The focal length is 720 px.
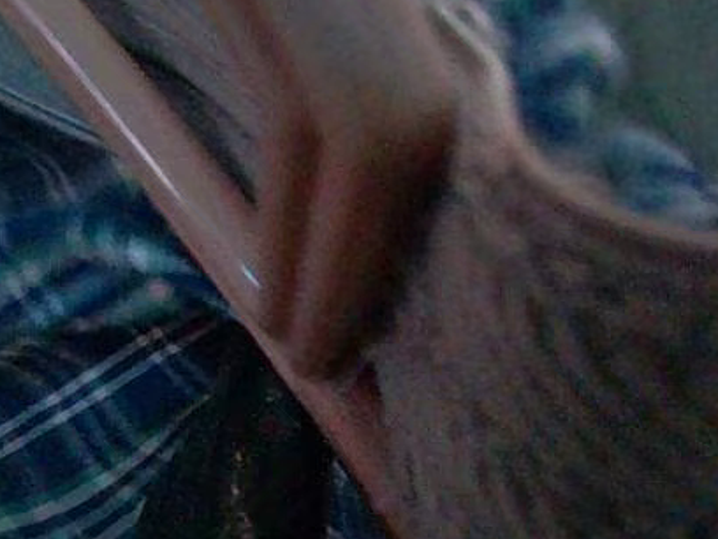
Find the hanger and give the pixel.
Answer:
(293, 182)

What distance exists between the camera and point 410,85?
0.057 metres

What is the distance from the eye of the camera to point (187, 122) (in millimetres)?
86

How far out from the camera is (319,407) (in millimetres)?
71

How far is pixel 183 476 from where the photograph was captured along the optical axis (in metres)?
0.067

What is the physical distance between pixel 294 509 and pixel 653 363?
0.111ft

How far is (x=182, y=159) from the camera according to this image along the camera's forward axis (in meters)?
0.080

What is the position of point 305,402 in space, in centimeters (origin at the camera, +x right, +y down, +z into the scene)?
(-0.5, 1.4, 7.2)

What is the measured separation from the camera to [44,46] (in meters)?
0.084

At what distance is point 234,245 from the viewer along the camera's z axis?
2.95 inches

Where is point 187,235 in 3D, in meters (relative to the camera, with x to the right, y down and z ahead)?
(-0.019, -0.004, 0.078)

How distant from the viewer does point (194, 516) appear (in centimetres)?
6.3
